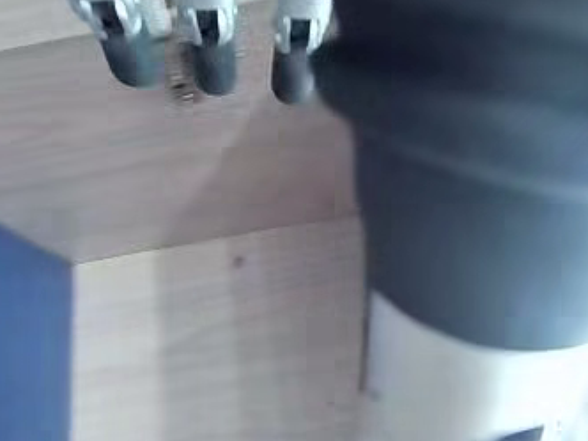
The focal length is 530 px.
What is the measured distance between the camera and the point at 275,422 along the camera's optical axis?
52.5 centimetres

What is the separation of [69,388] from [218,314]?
164mm

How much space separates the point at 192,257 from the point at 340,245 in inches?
6.33

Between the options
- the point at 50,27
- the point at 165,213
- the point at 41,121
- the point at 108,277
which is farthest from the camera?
the point at 108,277

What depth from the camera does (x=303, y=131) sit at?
1.239ft

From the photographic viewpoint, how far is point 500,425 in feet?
0.282

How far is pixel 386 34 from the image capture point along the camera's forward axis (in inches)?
2.41

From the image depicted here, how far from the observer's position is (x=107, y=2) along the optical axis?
0.154 metres

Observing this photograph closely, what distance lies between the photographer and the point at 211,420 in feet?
1.736

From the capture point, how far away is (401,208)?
0.238ft

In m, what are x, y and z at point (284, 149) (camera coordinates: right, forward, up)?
(-0.007, 0.399, 0.054)

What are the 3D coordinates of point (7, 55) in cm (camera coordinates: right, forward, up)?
(-13.9, 25.7, 8.0)

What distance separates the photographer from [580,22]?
0.170ft

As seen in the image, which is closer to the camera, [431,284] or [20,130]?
[431,284]

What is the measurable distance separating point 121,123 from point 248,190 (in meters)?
0.150

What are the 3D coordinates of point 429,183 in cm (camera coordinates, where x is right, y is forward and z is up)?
(1.7, 6.7, 0.5)

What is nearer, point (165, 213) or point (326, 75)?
point (326, 75)

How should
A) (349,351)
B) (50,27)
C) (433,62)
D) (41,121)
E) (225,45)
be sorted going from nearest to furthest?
(433,62)
(225,45)
(50,27)
(41,121)
(349,351)

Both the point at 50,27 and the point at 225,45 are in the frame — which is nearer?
the point at 225,45

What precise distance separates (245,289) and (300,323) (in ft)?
0.221

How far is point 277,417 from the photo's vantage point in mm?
526

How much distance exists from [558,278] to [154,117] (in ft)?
0.976
